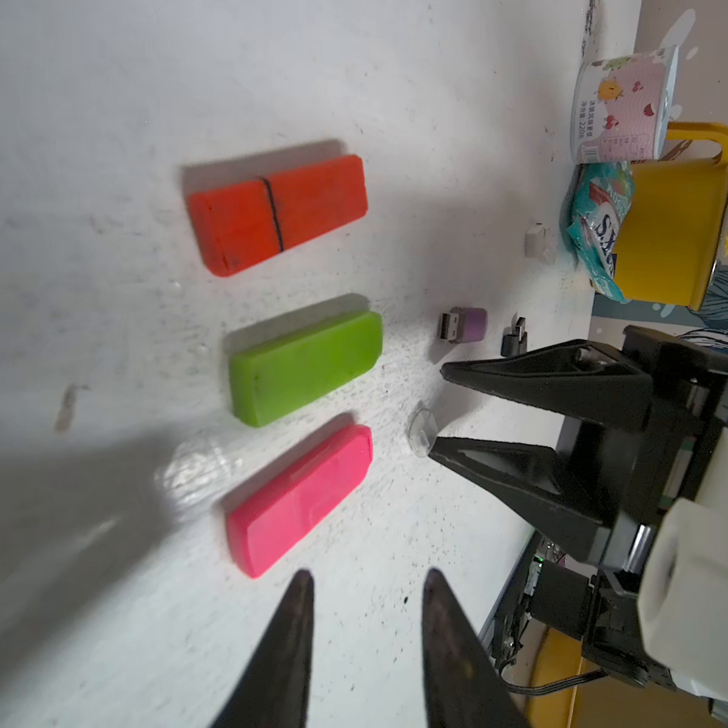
The three-part move needed to put the fingertips on the orange usb drive at column 254, row 218 is 1 inch left, 3 inches up and 1 inch forward.
To bring the tool in line with the small pink cover at column 274, row 519, nudge it left.
